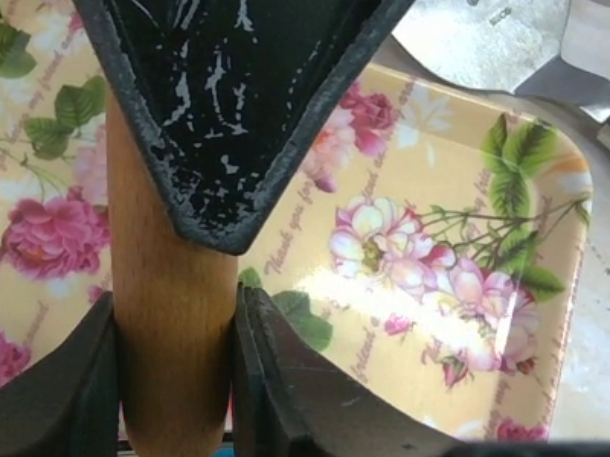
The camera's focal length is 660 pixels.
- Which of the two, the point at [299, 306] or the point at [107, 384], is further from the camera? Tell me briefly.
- It's the point at [299, 306].
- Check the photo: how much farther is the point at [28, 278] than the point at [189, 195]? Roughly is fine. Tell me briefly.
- Around 11 cm deeper.
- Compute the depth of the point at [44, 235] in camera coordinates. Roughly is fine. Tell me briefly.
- It's 20 cm away.
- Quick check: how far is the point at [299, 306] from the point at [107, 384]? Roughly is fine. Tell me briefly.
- Straight line: 12 cm.
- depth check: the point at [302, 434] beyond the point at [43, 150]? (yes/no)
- No.
